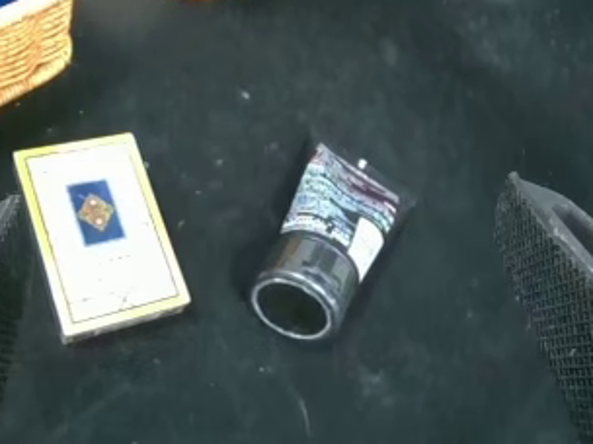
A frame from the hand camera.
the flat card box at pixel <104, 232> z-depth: 30 centimetres
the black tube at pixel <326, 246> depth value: 31 centimetres
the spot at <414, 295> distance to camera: 37 centimetres
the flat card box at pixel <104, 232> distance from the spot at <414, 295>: 18 centimetres
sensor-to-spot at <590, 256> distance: 10 centimetres
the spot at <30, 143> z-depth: 31 centimetres
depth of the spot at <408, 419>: 33 centimetres
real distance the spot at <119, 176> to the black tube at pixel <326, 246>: 11 centimetres
